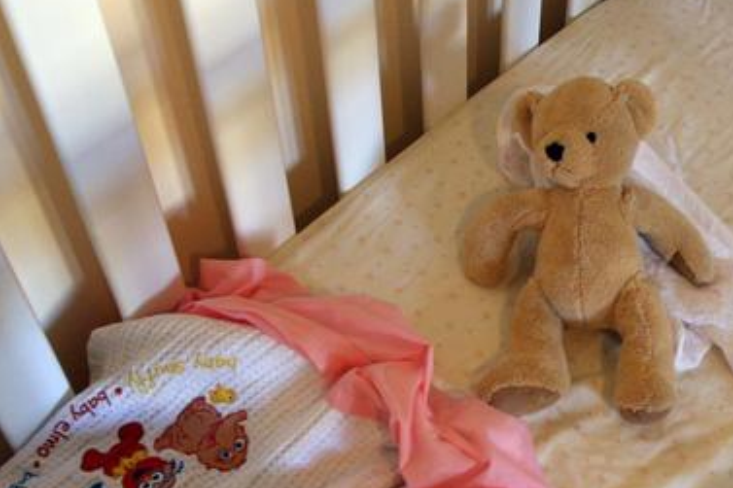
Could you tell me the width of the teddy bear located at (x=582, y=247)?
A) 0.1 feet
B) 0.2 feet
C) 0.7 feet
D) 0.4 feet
C
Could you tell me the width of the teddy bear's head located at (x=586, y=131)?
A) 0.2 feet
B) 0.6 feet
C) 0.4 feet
C
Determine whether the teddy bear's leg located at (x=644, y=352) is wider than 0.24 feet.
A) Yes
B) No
B
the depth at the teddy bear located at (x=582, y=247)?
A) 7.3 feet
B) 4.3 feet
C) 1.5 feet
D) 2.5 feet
B
